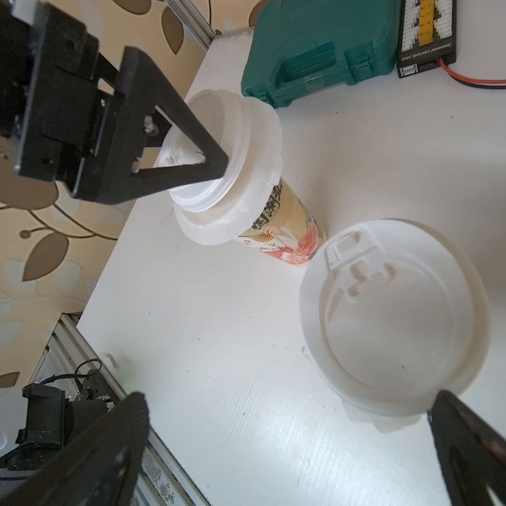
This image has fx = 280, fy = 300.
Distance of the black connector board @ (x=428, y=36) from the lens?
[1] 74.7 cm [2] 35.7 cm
[2] 35.7 cm
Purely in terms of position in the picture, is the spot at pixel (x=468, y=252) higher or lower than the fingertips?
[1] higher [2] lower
[1] higher
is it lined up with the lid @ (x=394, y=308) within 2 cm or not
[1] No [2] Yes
[1] No
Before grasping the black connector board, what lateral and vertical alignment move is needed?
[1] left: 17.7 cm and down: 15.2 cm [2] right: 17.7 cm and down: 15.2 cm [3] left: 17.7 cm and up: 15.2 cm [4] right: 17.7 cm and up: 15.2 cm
[4] right: 17.7 cm and up: 15.2 cm
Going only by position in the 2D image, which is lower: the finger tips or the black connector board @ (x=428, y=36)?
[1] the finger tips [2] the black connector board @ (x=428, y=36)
[1] the finger tips
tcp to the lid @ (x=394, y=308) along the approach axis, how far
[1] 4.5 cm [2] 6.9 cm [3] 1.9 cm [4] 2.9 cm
[1] 4.5 cm
